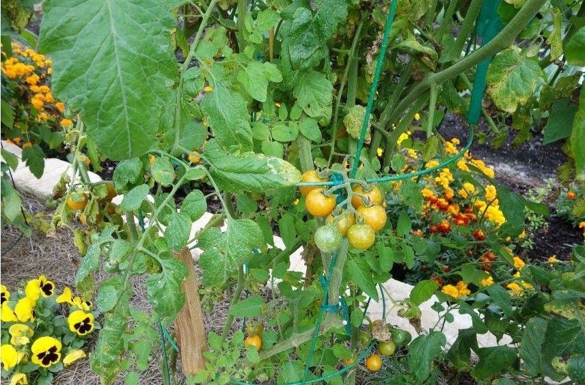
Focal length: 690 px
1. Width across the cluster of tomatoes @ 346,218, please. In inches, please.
My estimate is 3.9in.
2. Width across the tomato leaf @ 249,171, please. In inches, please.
My estimate is 1.6in.
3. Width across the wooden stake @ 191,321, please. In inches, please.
My estimate is 1.6in.
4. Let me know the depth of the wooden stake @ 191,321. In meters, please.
It's 1.044m away.
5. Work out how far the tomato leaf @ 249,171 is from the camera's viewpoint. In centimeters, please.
I'd estimate 72.5cm.
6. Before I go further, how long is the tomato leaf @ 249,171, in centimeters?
Looks like 9.6cm.
